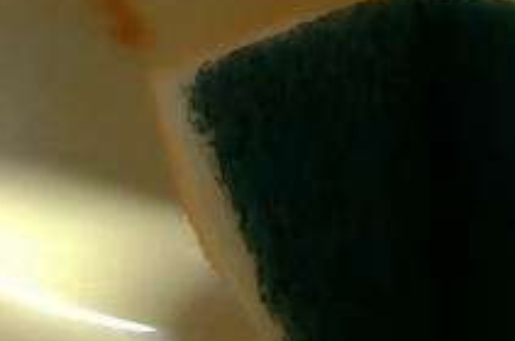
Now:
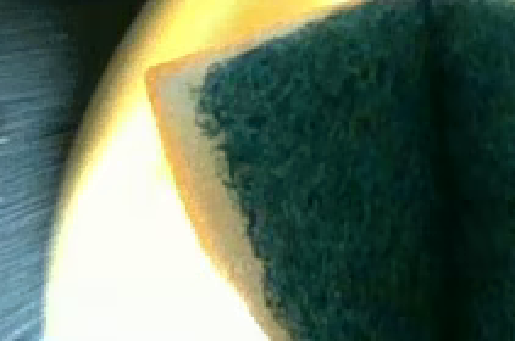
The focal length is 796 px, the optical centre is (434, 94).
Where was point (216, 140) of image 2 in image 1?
moved
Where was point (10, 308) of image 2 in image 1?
out of view
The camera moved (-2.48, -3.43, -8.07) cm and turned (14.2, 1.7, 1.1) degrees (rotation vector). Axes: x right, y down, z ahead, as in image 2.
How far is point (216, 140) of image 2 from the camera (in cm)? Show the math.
Match in image 1: it moved, so can't triangulate
Depth ≈ 7.0 cm
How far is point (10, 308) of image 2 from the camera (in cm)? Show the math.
Match in image 1: out of view, so can't triangulate
Depth ≈ 13.8 cm
